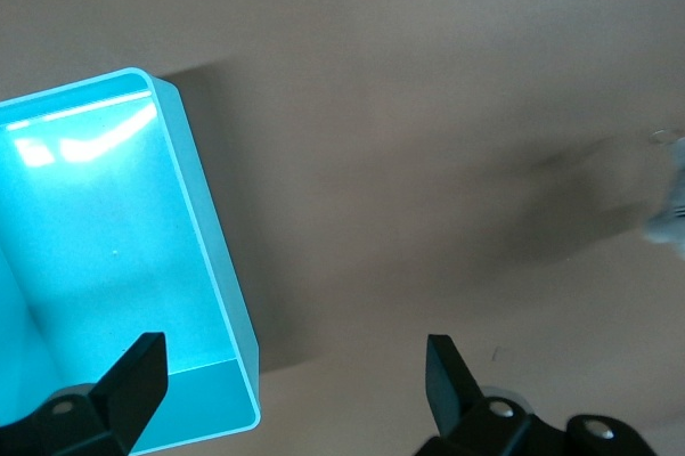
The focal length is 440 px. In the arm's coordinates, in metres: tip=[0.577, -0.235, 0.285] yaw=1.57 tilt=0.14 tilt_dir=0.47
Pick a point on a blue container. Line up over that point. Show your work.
Blue container: pixel (90, 245)
Going straight down, the gripper lands at: (295, 195)
Offset right in the image ≈ -0.209 m
Offset up in the image ≈ -0.046 m
Image right, in the arm's axes = (cos(yaw), sin(yaw)) = (cos(1.57), sin(1.57)) = (0.001, 1.000)
Image up, in the arm's axes = (-sin(yaw), cos(yaw)) = (-1.000, 0.001)
Move = offset right · image right + offset up · image up = -0.209 · (0.001, 1.000) + (-0.046) · (-1.000, 0.001) = (0.046, -0.209) m
New position = tip + move = (0.577, -0.235) + (0.046, -0.209) = (0.623, -0.444) m
Length of the move = √(0.046² + (-0.209)²) = 0.214 m
Already lined up (within 0.02 m)? 0.214 ≥ 0.02, so no
